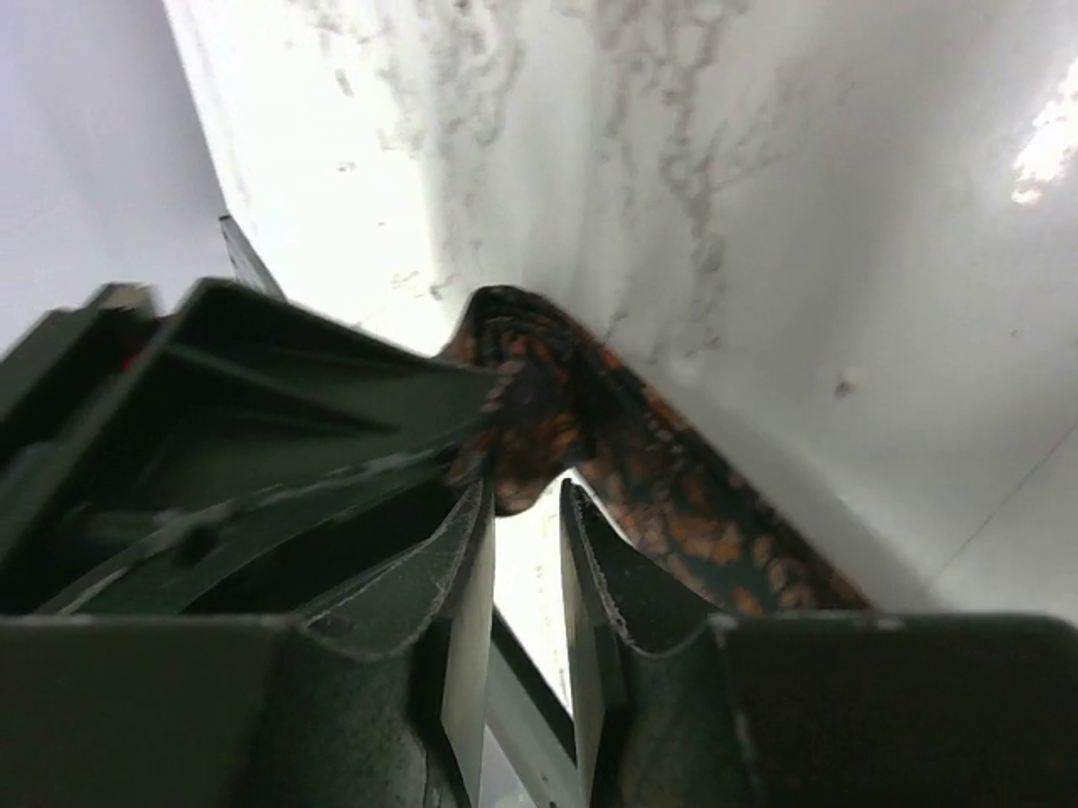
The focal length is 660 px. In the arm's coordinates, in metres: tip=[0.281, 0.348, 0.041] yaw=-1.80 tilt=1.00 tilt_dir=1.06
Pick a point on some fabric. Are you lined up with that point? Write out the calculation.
Fabric: pixel (566, 408)
Where the gripper would land if lowered vertically: (614, 455)
Error right in the picture ≈ -0.012 m
Error up in the picture ≈ 0.009 m
Picture right, in the arm's axes = (cos(yaw), sin(yaw)) = (cos(-1.80), sin(-1.80)) = (-0.227, -0.974)
Picture up, in the arm's axes = (-sin(yaw), cos(yaw)) = (0.974, -0.227)
Move = error right × picture right + error up × picture up = -0.012 × (-0.227, -0.974) + 0.009 × (0.974, -0.227) = (0.011, 0.010) m
Target = tip + move = (0.281, 0.348) + (0.011, 0.010) = (0.292, 0.358) m
Length of the move = √(0.011² + 0.010²) = 0.015 m
Lined up (within 0.02 m)? 0.015 < 0.02, so yes
